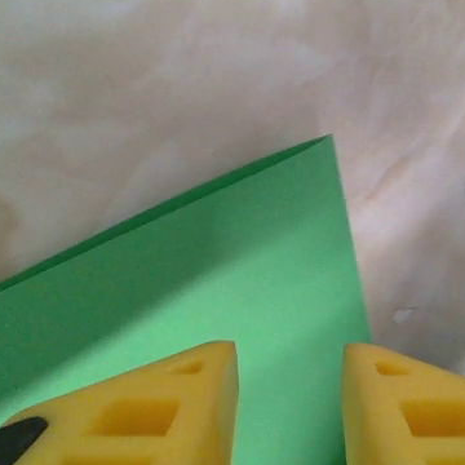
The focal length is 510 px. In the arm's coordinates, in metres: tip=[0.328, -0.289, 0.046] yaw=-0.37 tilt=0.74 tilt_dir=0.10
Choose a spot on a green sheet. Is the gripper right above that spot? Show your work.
Green sheet: pixel (244, 261)
Going straight down, the gripper lands at: (203, 313)
Error right in the picture ~ 0.012 m
Error up in the picture ~ 0.011 m
Picture right, in the arm's axes = (cos(yaw), sin(yaw)) = (cos(-0.37), sin(-0.37)) = (0.932, -0.362)
Picture up, in the arm's axes = (-sin(yaw), cos(yaw)) = (0.362, 0.932)
Move = error right * picture right + error up * picture up = 0.012 * (0.932, -0.362) + 0.011 * (0.362, 0.932) = (0.015, 0.006) m
New position = tip + move = (0.328, -0.289) + (0.015, 0.006) = (0.343, -0.283) m
Distance to move = sqrt(0.015**2 + 0.006**2) = 0.016 m
Lined up (within 0.02 m)? 0.016 < 0.02, so yes
